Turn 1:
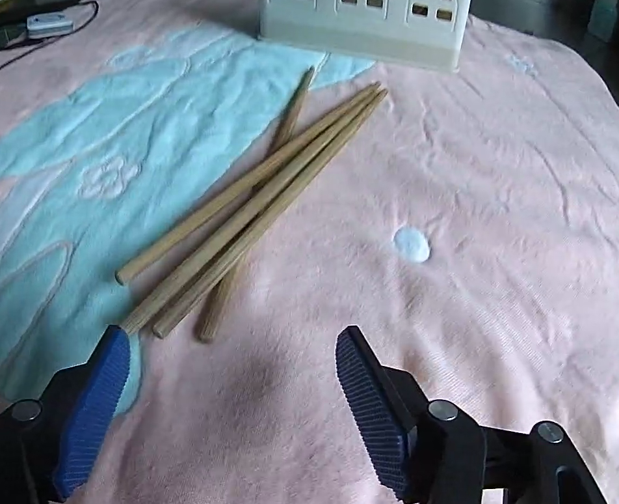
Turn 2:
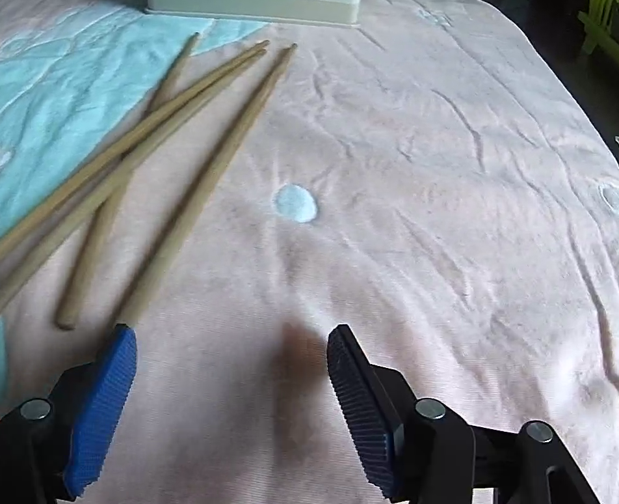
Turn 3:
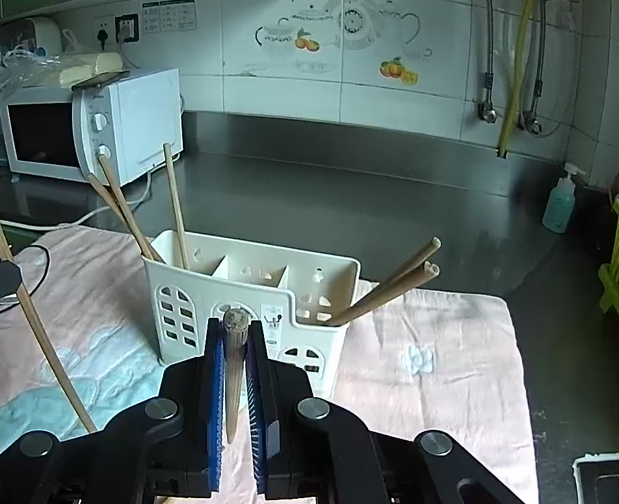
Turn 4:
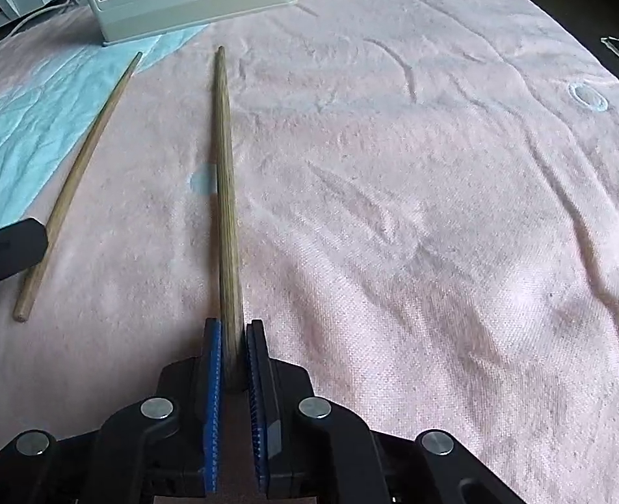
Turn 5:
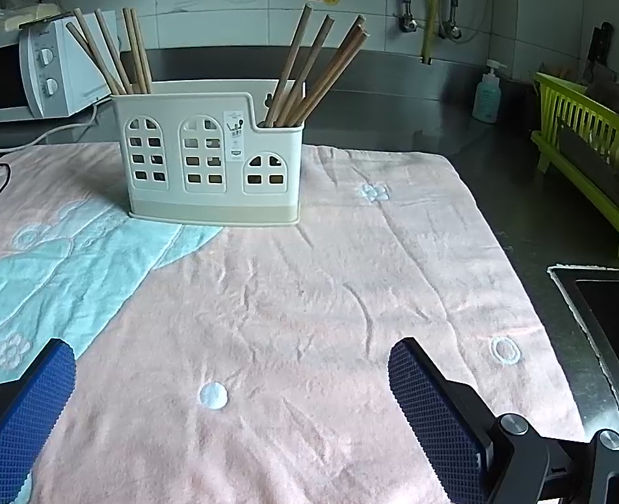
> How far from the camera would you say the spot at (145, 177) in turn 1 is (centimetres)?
around 21.1 cm
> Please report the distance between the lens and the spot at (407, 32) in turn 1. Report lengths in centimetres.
around 30.6 cm
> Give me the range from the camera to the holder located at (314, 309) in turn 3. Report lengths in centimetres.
around 37.3 cm
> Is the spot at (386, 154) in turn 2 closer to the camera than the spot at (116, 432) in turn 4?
no
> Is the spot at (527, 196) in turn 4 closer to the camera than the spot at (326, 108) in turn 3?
yes
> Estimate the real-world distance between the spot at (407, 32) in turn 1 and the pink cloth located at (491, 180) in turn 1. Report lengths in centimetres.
around 16.4 cm
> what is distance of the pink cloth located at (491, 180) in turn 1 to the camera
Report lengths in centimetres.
around 23.0 cm
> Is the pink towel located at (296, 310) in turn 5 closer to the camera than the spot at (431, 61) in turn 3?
yes
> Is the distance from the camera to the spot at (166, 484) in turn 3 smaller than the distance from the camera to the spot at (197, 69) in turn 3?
yes
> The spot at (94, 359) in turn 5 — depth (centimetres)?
around 26.0 cm
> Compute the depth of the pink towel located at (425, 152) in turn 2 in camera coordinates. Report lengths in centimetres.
around 21.1 cm
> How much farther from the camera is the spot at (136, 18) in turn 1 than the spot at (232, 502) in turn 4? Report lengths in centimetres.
29.5 cm
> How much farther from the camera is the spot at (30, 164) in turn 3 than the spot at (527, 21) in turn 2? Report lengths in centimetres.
24.5 cm
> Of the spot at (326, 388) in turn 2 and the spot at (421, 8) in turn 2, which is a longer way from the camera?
the spot at (421, 8) in turn 2
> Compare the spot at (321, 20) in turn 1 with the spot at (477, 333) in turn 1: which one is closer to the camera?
the spot at (477, 333) in turn 1
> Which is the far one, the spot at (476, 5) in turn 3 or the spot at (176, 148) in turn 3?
the spot at (176, 148) in turn 3
